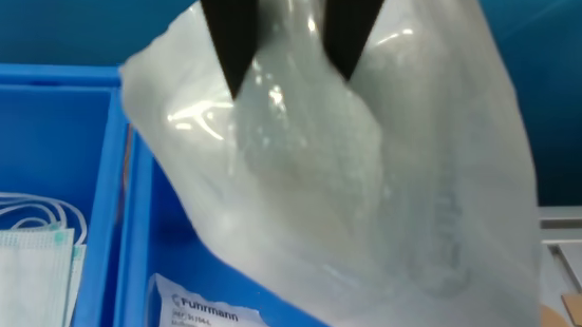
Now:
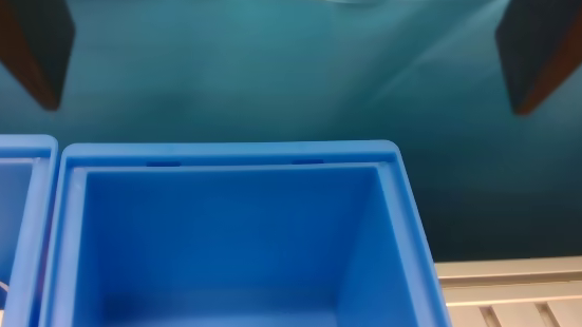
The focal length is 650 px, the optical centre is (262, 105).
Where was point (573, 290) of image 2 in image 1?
out of view
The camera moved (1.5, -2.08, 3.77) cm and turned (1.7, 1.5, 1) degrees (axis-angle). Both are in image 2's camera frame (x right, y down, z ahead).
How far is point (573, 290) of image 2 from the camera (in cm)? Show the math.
In image 1: out of view, so can't triangulate
Estimated depth ≈ 44.7 cm
